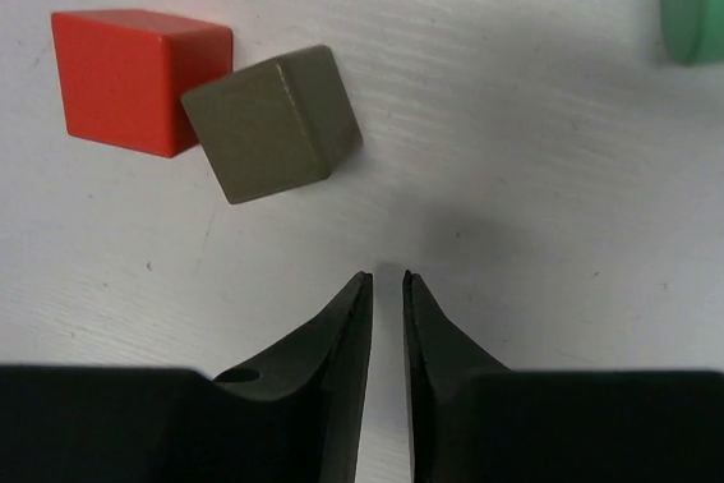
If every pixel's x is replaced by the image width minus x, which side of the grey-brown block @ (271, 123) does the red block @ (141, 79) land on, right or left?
Right
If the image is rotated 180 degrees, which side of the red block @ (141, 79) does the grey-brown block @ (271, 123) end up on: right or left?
Left
